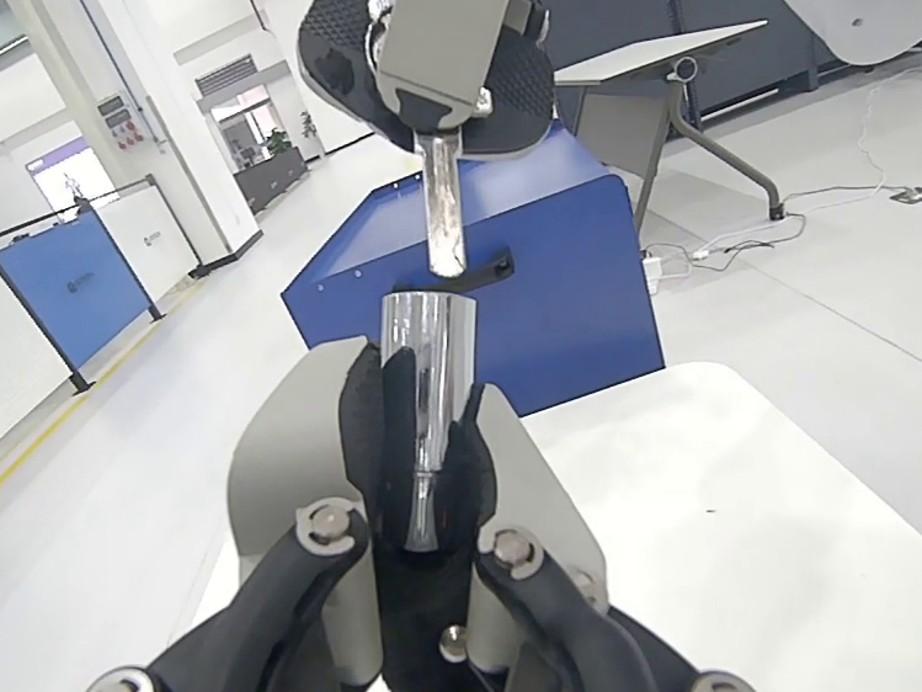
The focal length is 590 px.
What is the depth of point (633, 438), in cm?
57.9
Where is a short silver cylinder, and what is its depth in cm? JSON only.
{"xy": [437, 325], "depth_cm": 12.2}
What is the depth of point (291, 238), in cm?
589.8
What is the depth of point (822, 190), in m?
2.436
